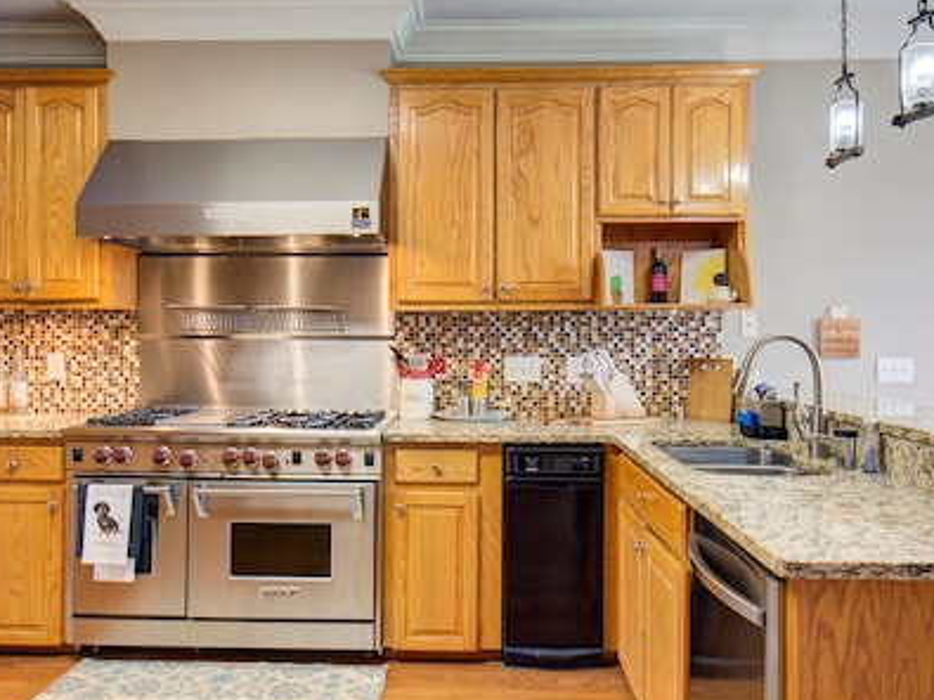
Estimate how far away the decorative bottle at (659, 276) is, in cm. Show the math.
Endpoints: (655, 249), (657, 303)
Physical size ≈ 23.7 cm
Size in the image = √((657 − 655)² + (303 − 249)²) = 54 px
Focal length ≈ 800 px
Depth = focal length × physical size ÷ size in the image = 800 × 23.7 ÷ 54 = 351.1 cm
